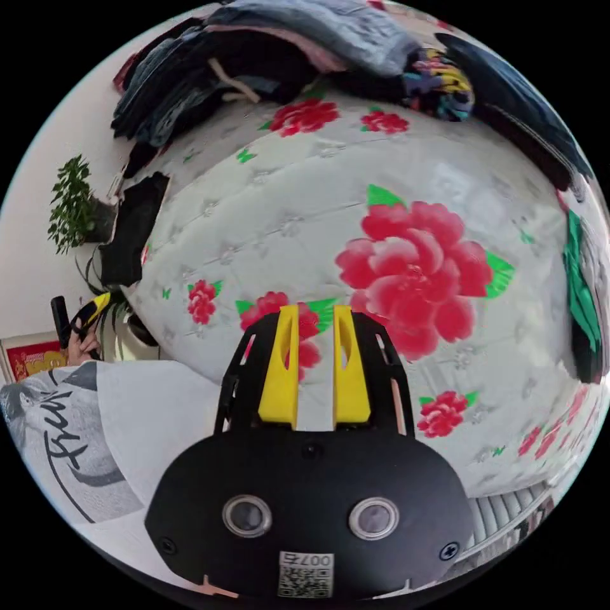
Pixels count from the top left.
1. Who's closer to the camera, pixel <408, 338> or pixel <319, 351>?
Pixel <408, 338>.
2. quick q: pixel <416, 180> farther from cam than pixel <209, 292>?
Nope.
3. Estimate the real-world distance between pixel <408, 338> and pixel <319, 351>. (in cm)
11.4 centimetres.
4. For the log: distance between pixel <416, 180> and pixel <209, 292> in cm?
36.2 centimetres.
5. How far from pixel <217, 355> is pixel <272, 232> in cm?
21.7 centimetres.
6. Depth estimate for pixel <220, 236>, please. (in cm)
26.9 centimetres.
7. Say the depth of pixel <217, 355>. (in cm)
27.9 centimetres.
